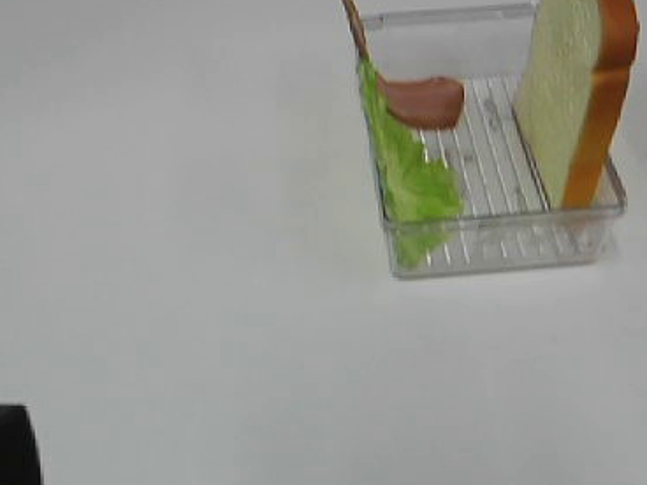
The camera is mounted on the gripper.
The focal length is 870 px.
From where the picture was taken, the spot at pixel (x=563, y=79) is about 47.4 centimetres away.
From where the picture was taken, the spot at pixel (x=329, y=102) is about 58.9 centimetres away.
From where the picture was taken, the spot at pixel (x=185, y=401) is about 44.1 centimetres away.
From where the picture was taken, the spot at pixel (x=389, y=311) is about 47.1 centimetres away.
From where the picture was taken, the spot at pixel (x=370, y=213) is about 52.1 centimetres away.
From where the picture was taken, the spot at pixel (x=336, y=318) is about 47.0 centimetres away.
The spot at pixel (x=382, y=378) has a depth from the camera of 44.3 centimetres.
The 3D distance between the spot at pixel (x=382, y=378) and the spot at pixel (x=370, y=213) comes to 11.7 centimetres.
